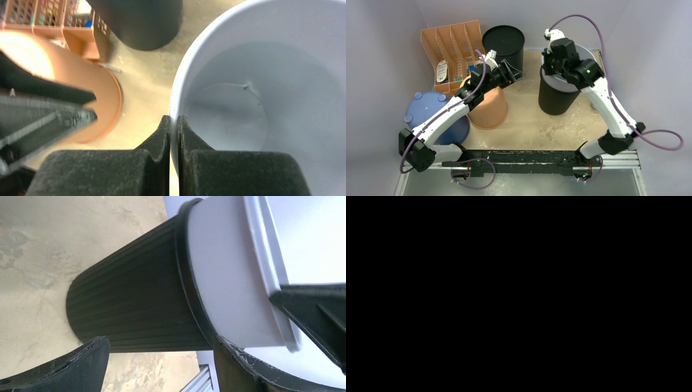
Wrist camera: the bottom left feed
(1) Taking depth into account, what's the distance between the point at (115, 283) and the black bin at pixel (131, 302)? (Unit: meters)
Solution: 0.040
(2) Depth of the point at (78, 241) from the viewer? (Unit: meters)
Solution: 0.458
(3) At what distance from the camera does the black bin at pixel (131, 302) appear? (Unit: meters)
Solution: 0.296
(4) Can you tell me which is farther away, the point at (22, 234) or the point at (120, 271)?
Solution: point at (22, 234)
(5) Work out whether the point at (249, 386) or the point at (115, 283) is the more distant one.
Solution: point at (115, 283)
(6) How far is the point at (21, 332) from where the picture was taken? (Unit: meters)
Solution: 0.337
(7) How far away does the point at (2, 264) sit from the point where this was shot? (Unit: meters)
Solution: 0.336
